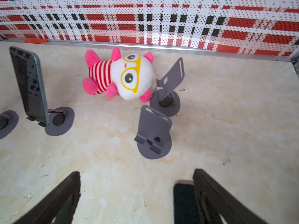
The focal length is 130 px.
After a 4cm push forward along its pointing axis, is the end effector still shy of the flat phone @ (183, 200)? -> Yes.
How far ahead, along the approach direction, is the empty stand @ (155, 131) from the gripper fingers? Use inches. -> Approx. 5.0in.
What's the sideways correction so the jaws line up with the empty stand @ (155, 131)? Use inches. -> Right by 1.4in.
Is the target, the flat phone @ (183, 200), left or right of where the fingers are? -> Right.
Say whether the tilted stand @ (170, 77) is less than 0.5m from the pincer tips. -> Yes.
